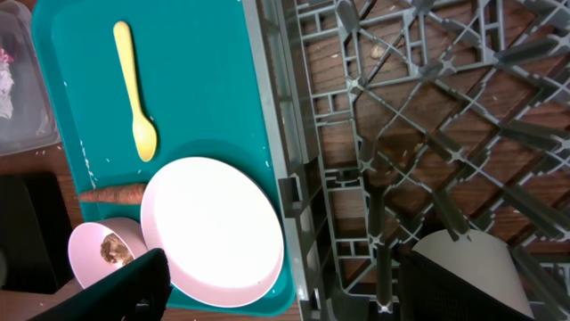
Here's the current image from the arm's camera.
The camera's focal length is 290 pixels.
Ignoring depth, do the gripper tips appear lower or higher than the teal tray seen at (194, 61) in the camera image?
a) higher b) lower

b

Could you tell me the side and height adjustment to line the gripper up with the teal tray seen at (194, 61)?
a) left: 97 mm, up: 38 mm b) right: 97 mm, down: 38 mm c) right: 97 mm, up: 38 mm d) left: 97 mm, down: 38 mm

a

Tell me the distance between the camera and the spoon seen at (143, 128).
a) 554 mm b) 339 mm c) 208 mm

b

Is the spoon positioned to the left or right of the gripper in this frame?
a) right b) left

b

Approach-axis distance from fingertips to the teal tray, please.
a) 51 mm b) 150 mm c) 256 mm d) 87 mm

c

